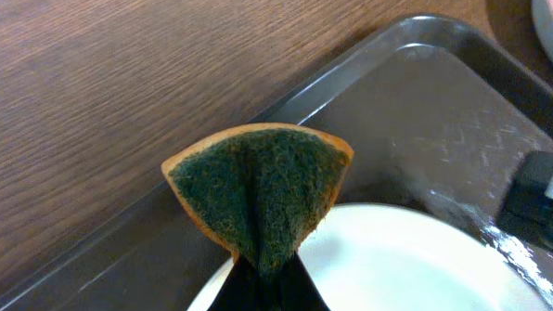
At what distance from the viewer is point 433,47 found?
8.45 inches

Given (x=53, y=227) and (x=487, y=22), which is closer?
(x=53, y=227)

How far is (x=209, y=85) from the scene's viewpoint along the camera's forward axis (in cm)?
18.8

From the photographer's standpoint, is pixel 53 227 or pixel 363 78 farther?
pixel 363 78

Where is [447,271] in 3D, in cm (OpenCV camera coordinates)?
(8.9, 6.0, 15.6)

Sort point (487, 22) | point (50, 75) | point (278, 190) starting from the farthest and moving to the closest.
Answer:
point (487, 22)
point (50, 75)
point (278, 190)

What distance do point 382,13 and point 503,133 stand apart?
0.12 m

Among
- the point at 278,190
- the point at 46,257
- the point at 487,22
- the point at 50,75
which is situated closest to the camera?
the point at 278,190

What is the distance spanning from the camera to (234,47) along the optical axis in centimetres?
20.0

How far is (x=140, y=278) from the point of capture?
0.14 metres

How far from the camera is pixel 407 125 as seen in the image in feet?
0.62

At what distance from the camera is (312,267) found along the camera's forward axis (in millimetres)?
150

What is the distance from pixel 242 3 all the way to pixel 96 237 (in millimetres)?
177

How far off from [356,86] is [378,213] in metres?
0.08

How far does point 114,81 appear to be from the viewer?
0.18 meters

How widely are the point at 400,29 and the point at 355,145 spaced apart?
0.09 m

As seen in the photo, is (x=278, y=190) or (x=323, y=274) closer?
(x=278, y=190)

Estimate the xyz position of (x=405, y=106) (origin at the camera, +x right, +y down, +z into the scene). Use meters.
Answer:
(0.083, -0.032, 0.195)

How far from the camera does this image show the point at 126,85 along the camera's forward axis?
0.18m

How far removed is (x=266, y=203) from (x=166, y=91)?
13.2 centimetres

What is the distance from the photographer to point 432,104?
197 mm

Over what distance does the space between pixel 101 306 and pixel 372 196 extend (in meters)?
0.15

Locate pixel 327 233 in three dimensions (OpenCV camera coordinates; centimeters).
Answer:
(2.6, 4.0, 15.3)
